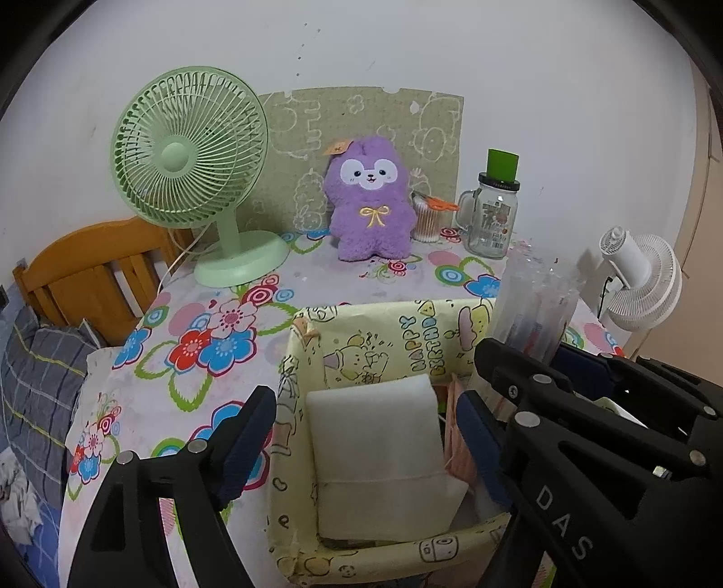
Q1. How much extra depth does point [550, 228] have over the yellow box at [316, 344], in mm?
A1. 373 mm

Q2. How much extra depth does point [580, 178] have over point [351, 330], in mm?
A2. 280 mm

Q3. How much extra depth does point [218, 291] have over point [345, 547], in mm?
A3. 272 mm

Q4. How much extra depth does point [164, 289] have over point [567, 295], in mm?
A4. 300 mm

